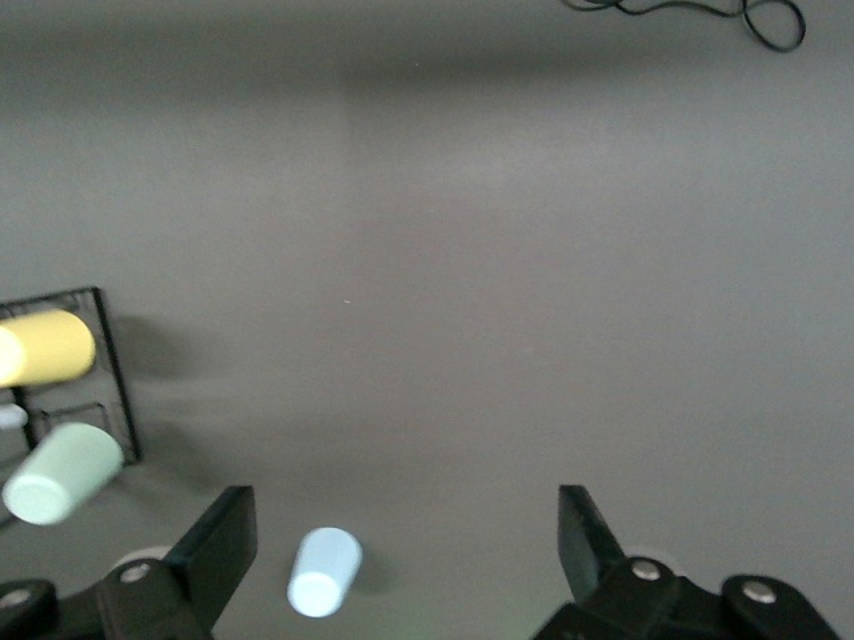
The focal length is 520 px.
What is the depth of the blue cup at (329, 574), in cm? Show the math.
Actual size ~ 7.8 cm
Endpoints: (293, 561), (353, 583)
Apparent size = sqrt((353 - 293)**2 + (583 - 561)**2) = 64 px
Depth = focal length * actual size / apparent size = 520 * 7.8 / 64 = 63.4 cm
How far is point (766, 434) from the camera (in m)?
0.640
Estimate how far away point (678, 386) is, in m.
0.633
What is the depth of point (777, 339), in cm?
62.3
